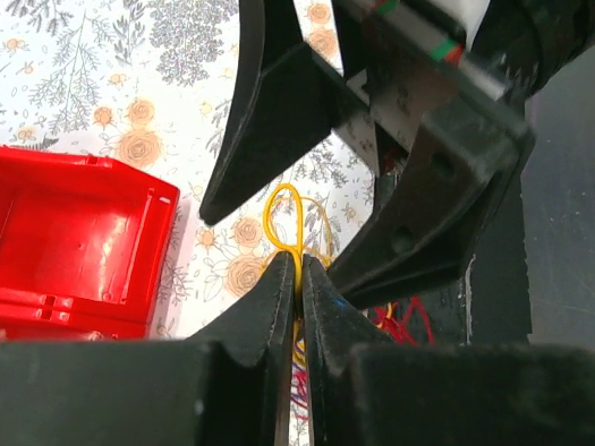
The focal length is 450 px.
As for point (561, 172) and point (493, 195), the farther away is point (561, 172).
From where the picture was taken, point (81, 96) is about 461 mm away.
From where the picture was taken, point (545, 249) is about 403 mm away.
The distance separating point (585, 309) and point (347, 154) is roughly 254 mm.
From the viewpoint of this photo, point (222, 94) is 457 mm away.
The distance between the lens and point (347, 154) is 434 mm.
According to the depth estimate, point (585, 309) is 386 mm from the camera.
